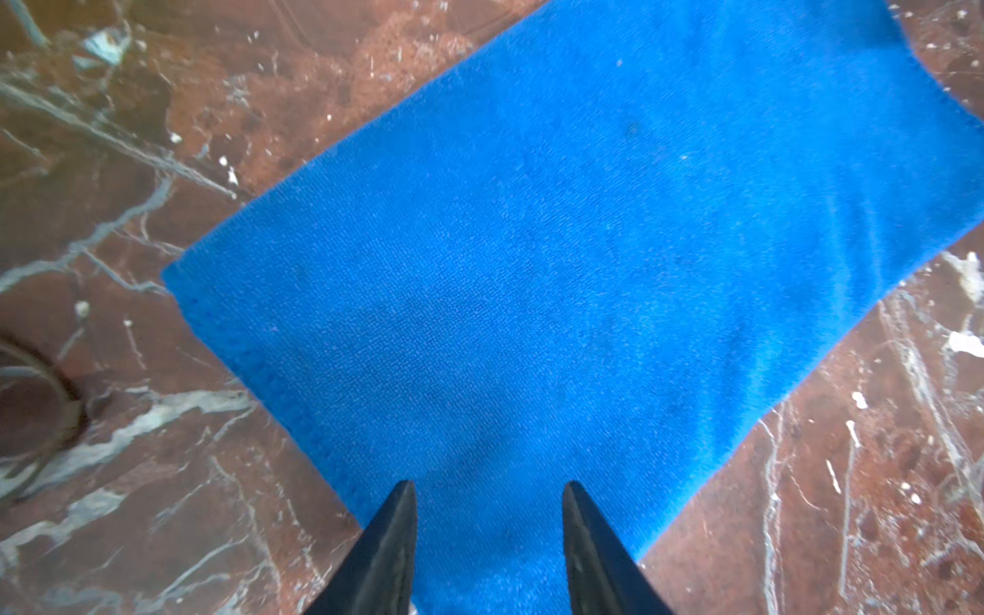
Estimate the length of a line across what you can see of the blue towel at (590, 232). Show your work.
Physical size ≈ 17.0 cm
Edges: (457, 66), (748, 430)
Size in pixels = √((748 - 457)² + (430 - 66)²) = 466 px
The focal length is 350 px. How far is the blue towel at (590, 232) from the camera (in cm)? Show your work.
Distance = focal length · physical size / size in pixels = 350 · 17.0 / 466 = 12.8 cm
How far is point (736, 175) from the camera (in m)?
0.14
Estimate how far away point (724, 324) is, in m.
0.14
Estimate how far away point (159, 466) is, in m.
0.11
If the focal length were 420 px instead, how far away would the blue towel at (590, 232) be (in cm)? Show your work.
Distance = focal length · physical size / size in pixels = 420 · 17.0 / 466 = 15.3 cm
